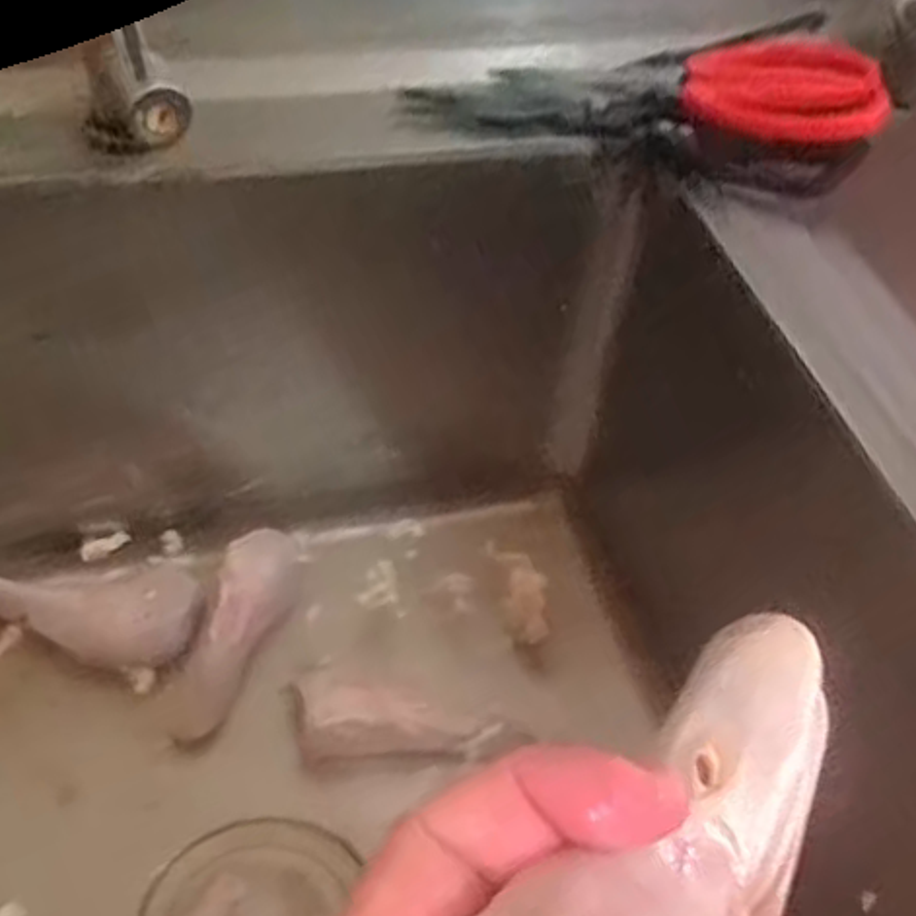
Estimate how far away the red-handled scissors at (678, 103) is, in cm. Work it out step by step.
Opposite edges: (436, 128), (862, 50)
Physical size parallel to the image plane ~ 20.8 cm
Size in pixels = sqrt((862 - 436)**2 + (128 - 50)**2) = 433 px
Focal length ~ 1100 px
Depth = focal length * physical size / size in pixels = 1100 * 20.8 / 433 = 52.8 cm
